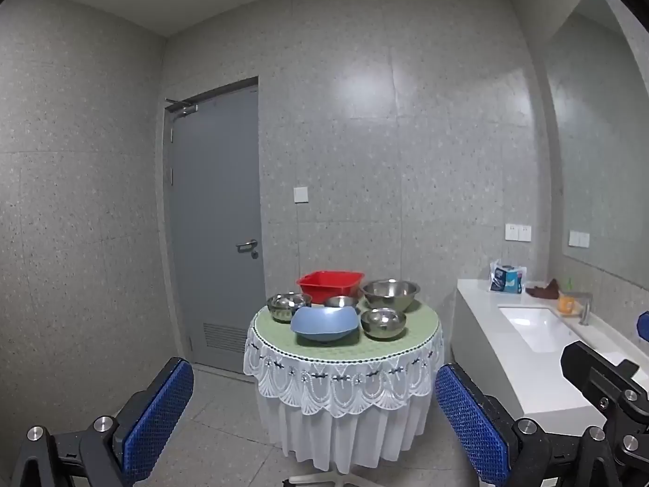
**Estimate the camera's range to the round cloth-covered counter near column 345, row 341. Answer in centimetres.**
73.3 cm

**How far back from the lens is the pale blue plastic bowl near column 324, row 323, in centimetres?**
73.9 cm

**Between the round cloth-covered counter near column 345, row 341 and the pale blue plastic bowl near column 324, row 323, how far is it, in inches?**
2.8 in

